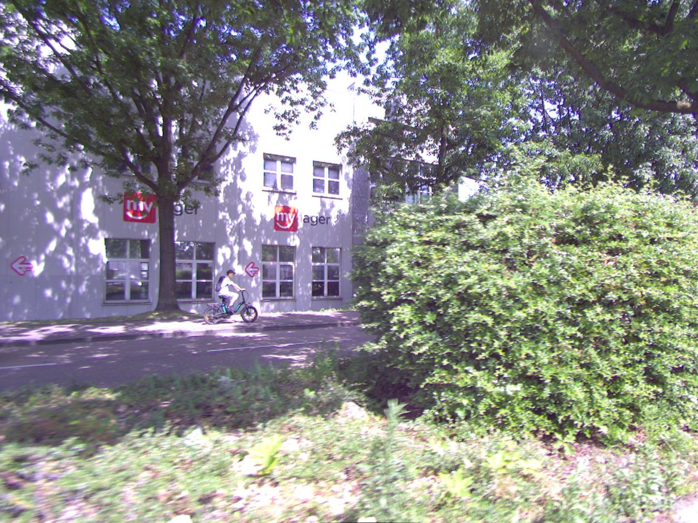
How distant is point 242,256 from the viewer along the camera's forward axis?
78.5ft

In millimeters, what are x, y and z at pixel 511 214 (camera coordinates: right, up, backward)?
(1423, 396, -3680)

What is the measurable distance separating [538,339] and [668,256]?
134 centimetres

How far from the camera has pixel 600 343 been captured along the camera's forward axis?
326 cm

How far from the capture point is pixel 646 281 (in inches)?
131

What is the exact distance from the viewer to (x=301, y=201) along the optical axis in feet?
84.0

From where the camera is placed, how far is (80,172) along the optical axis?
810 inches

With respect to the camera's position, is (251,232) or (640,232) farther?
(251,232)

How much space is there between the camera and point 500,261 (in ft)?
11.5

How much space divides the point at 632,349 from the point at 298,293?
22.7 metres

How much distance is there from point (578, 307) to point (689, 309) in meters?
1.03

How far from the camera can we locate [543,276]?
11.2ft

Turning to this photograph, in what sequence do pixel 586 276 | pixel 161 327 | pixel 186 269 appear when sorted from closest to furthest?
pixel 586 276 < pixel 161 327 < pixel 186 269

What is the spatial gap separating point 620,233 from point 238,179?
73.7ft

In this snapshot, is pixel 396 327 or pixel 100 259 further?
pixel 100 259

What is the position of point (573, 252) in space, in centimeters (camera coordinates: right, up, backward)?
(189, 7, -350)

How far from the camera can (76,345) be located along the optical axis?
9.63 meters

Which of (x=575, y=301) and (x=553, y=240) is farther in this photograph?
(x=553, y=240)

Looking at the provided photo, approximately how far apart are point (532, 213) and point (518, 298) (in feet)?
2.69

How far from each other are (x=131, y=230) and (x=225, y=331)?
481 inches

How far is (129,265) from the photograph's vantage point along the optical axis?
70.9 feet

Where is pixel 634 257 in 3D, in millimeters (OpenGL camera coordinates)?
(2337, 29, -3383)

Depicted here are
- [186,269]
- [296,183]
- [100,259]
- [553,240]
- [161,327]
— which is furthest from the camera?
[296,183]
